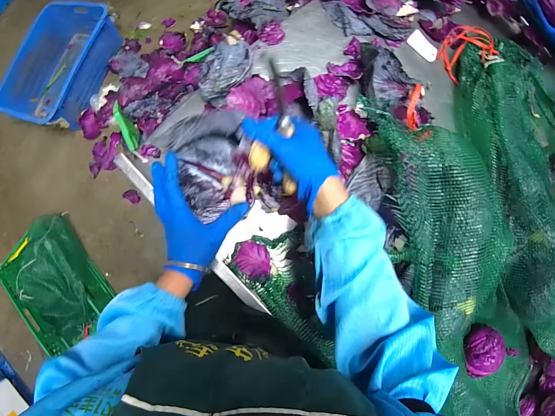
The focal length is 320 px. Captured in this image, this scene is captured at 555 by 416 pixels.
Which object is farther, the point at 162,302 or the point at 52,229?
the point at 52,229

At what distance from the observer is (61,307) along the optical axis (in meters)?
1.08

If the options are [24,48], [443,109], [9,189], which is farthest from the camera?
[9,189]

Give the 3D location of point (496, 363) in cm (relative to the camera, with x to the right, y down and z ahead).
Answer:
(45.2, 28.1, 46.1)

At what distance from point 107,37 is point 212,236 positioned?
1.27 m

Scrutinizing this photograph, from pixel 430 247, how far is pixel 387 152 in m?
0.16

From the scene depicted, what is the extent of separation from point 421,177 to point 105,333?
0.49m

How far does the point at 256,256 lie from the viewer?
531 millimetres

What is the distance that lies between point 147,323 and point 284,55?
0.51 metres

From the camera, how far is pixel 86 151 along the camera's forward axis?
1.26 metres

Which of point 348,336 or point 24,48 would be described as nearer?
point 348,336

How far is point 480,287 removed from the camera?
45.4 centimetres

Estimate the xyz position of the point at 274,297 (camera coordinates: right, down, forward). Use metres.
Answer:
(-0.002, 0.150, 0.521)

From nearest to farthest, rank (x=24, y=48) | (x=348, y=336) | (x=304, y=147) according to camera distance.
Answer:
(x=348, y=336)
(x=304, y=147)
(x=24, y=48)

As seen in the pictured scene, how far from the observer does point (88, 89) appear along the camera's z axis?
117.2cm

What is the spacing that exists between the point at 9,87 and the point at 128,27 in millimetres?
652

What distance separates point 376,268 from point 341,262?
0.130 feet

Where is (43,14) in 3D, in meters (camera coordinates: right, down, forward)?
(-0.986, -0.935, 0.945)

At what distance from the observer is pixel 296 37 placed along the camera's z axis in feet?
1.85

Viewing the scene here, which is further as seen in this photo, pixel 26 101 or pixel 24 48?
pixel 26 101

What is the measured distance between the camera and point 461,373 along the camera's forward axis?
0.49 metres

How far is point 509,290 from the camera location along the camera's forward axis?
459mm

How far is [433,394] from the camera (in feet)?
0.80
